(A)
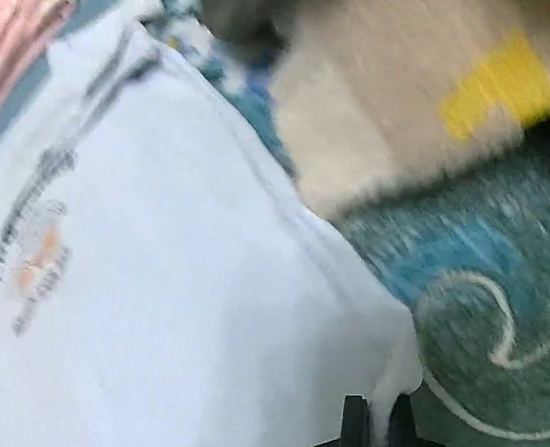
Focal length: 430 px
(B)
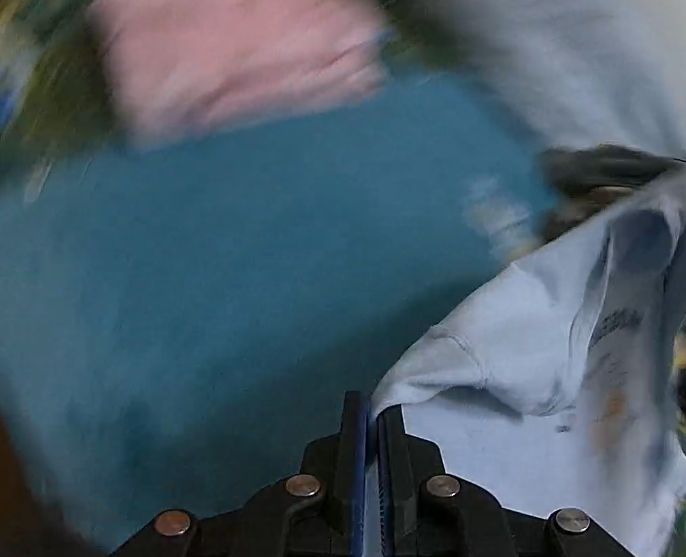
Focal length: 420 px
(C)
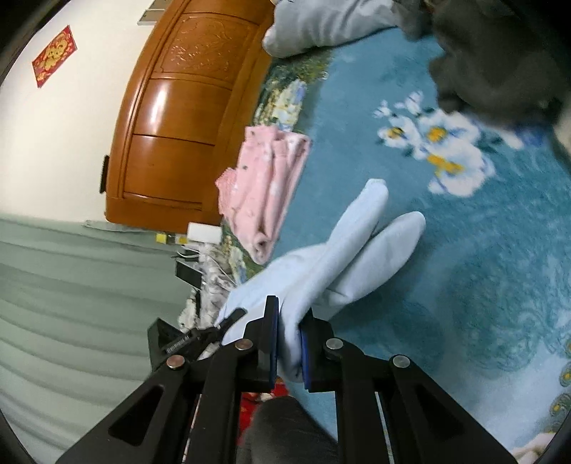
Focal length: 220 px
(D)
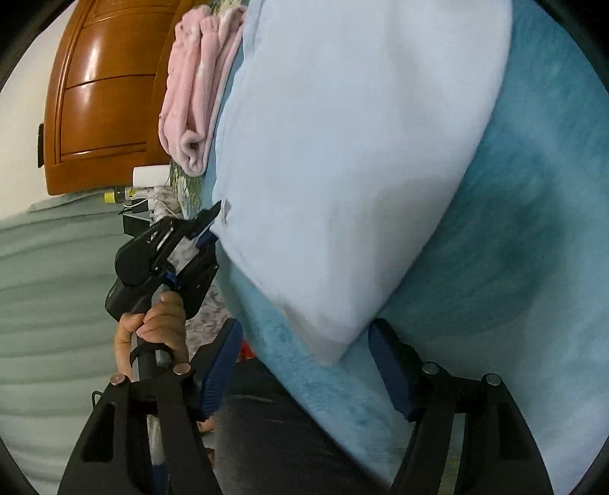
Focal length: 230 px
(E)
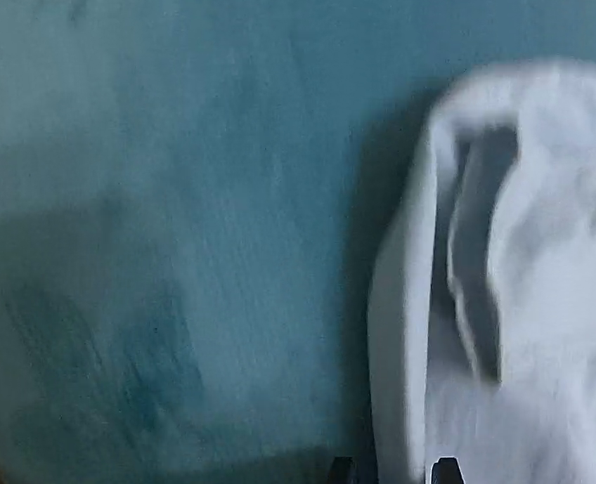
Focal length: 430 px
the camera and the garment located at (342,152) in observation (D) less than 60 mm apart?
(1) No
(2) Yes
1
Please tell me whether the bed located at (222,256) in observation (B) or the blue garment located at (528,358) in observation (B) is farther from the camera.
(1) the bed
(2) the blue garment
1
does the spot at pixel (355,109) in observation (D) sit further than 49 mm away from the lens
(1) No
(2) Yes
2
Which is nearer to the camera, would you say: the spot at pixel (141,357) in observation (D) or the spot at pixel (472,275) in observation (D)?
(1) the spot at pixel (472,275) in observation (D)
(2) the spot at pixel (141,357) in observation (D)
1
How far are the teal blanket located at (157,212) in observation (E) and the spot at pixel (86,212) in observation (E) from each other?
24 mm
